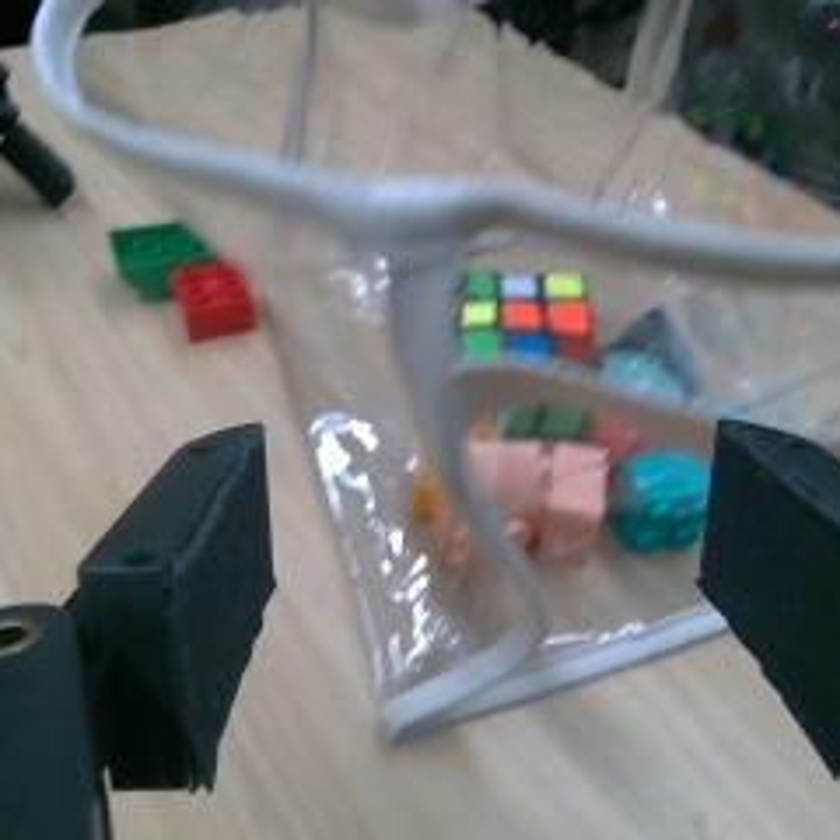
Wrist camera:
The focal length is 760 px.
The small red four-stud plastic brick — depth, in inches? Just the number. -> 13.5
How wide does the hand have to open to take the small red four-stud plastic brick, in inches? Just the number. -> 1.1
